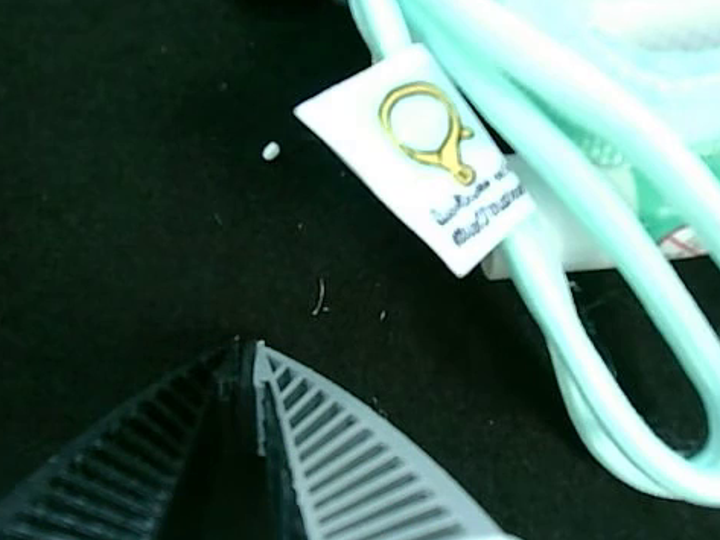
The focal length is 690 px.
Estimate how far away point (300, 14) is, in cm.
15.1
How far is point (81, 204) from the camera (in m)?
0.152
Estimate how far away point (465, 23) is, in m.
0.114
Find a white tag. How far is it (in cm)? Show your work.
Pixel: (430, 163)
Opposite edges: (353, 76), (507, 230)
Size in pixels = √((507 - 353)² + (230 - 76)²) = 218 px
Real size ≈ 3.8 cm
Distance from the camera = focal length · real size / size in pixels = 690 · 3.8 / 218 = 12.0 cm
